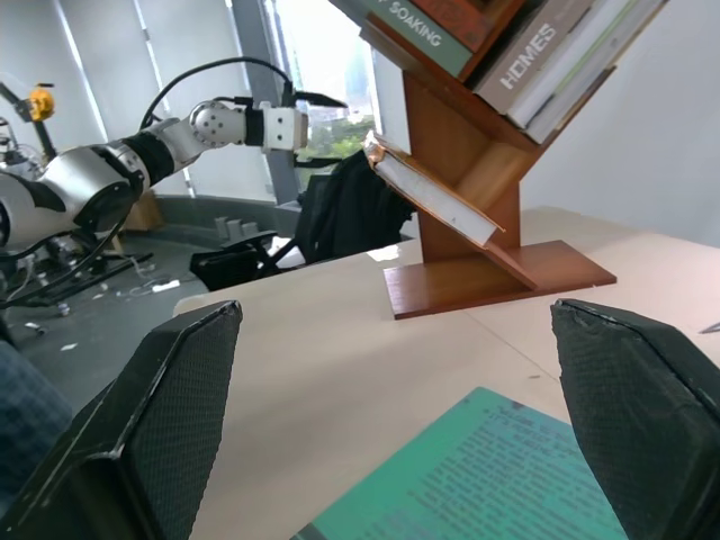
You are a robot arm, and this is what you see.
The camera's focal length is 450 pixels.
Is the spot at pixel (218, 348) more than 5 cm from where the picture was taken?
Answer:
Yes
